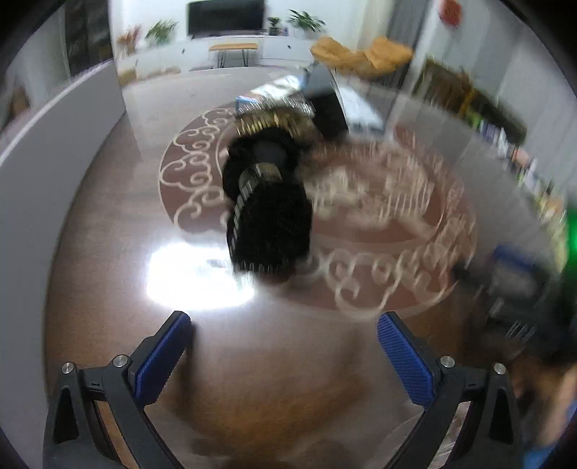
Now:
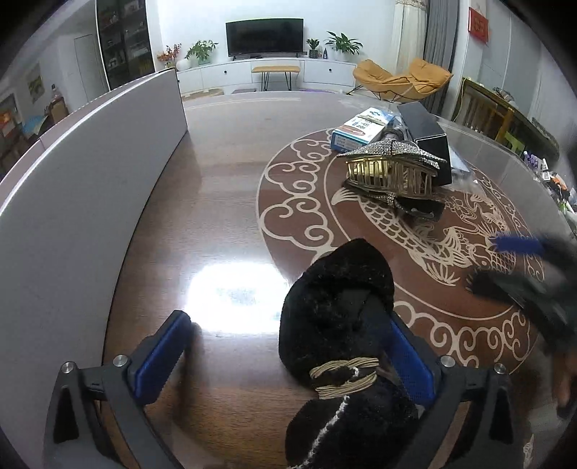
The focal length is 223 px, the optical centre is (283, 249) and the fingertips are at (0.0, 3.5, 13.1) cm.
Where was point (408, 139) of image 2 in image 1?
[299, 97]
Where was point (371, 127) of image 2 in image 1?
[277, 92]
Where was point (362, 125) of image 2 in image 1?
[268, 91]
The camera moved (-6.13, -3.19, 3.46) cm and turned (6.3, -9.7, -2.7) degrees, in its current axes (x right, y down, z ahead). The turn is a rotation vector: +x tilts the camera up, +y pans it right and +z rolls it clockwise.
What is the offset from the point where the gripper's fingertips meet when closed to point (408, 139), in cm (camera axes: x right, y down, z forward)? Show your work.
Same point in image 1: (299, 97)
Lens distortion: too large to triangulate
Estimated depth ≈ 17.4 cm
Right of the camera ≈ 12.3 cm
Down from the camera ≈ -10.8 cm
Offset = (right, down, depth) − fingertips = (12.3, -10.8, 17.4) − (0.0, 3.5, 13.1) = (12.3, -14.3, 4.3) cm
Between the fingers? no
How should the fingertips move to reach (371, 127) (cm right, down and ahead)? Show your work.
Same point in image 1: (277, 92)
Lens distortion: too large to triangulate
Estimated depth ≈ 22.0 cm
Right of the camera ≈ 10.4 cm
Down from the camera ≈ -14.4 cm
Offset = (right, down, depth) − fingertips = (10.4, -14.4, 22.0) − (0.0, 3.5, 13.1) = (10.4, -17.9, 8.9) cm
Between the fingers? no
